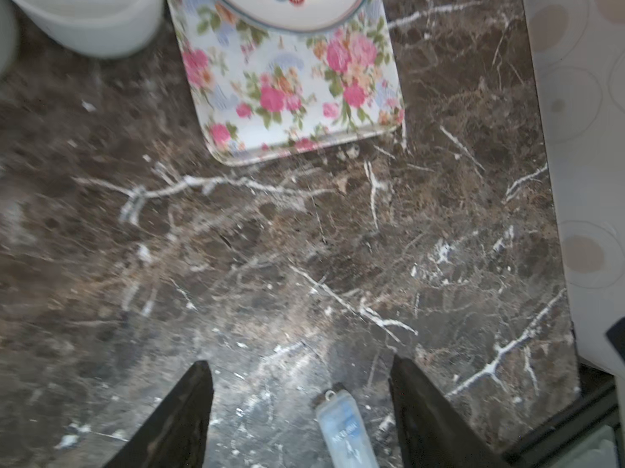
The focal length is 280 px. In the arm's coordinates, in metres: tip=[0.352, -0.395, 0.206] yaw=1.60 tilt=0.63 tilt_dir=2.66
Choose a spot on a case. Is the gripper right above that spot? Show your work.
Case: pixel (347, 432)
Spot straight below the gripper: (236, 287)
Gap right in the picture ≈ 0.108 m
Gap up in the picture ≈ -0.138 m
Picture right, in the arm's axes = (cos(yaw), sin(yaw)) = (cos(1.60), sin(1.60)) = (-0.029, 1.000)
Picture up, in the arm's axes = (-sin(yaw), cos(yaw)) = (-1.000, -0.029)
Move = gap right × picture right + gap up × picture up = 0.108 × (-0.029, 1.000) + (-0.138) × (-1.000, -0.029) = (0.135, 0.112) m
Goal = tip + move = (0.352, -0.395) + (0.135, 0.112) = (0.487, -0.283) m
Distance to move = √(0.135² + 0.112²) = 0.175 m
Lined up (within 0.02 m)? 0.175 ≥ 0.02, so no
